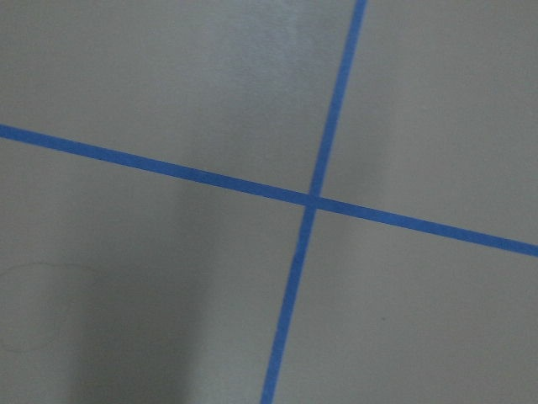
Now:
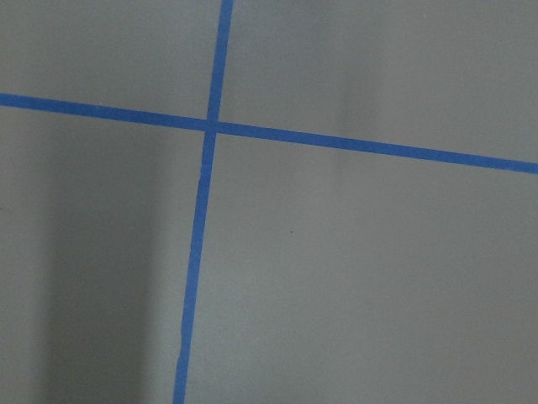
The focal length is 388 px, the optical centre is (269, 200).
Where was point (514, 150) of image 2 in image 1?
out of view
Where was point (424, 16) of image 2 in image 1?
[458, 86]
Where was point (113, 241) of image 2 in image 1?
[158, 301]
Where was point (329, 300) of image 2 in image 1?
[375, 365]
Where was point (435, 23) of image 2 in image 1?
[469, 93]
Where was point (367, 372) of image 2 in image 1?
out of view
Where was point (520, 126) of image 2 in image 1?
out of view
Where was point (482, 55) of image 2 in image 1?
[514, 123]
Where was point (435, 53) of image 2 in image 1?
[471, 120]
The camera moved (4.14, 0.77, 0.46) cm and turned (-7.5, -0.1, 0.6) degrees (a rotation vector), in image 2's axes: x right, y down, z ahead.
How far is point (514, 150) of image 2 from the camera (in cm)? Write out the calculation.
Match in image 1: out of view, so can't triangulate
Depth ≈ 37.1 cm
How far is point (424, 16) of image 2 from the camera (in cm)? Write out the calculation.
Match in image 1: (458, 86)
Lens distortion: small
Without the rotation = (458, 86) rotated by (7.5, 0.1, -0.6) degrees = (467, 26)
Parallax in x = 467 − 424 = 43 px
Pixels from centre = 467 − 269 = 198 px
Depth = (focal length × move right − pixels from centre × move ahead) ÷ parallax = (388 × 4.14 − 198 × 0.46) ÷ 43 = (1606.32 − 91.08) ÷ 43 = 1515.24 ÷ 43 = 35.2 cm
